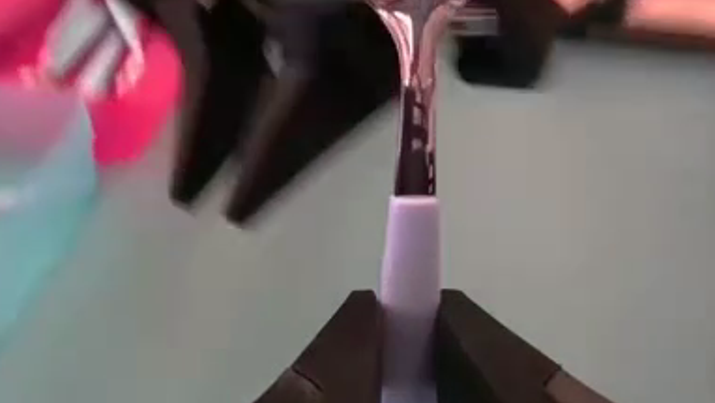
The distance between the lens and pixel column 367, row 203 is 16.5 inches.
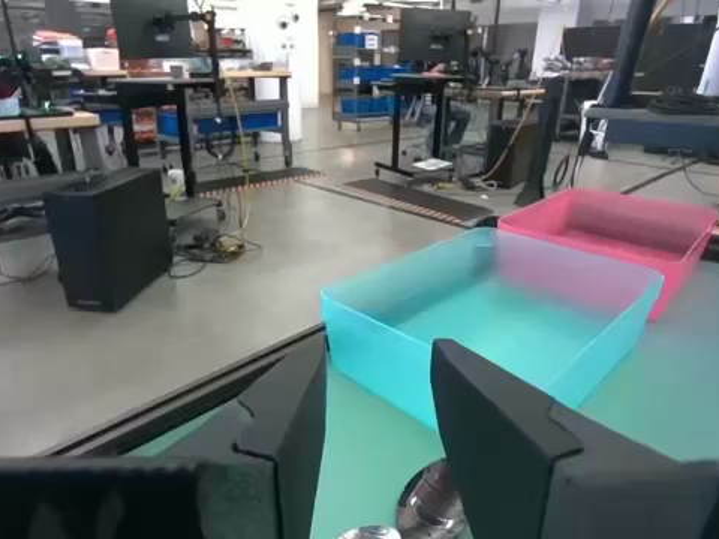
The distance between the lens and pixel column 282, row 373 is 3.3 inches.
